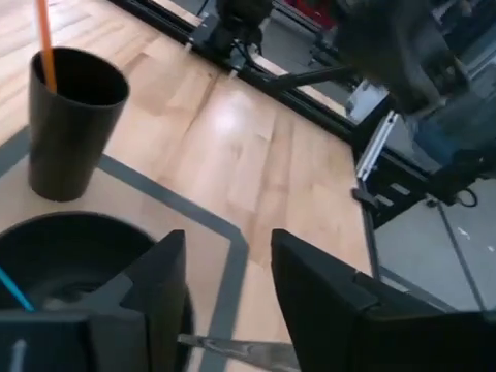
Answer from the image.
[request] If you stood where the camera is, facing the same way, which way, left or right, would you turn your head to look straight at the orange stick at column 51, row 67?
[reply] left
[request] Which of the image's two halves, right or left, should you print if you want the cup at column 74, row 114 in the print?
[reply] left
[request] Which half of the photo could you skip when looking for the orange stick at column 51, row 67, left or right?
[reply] right
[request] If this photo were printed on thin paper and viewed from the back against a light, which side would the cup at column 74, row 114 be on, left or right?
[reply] right
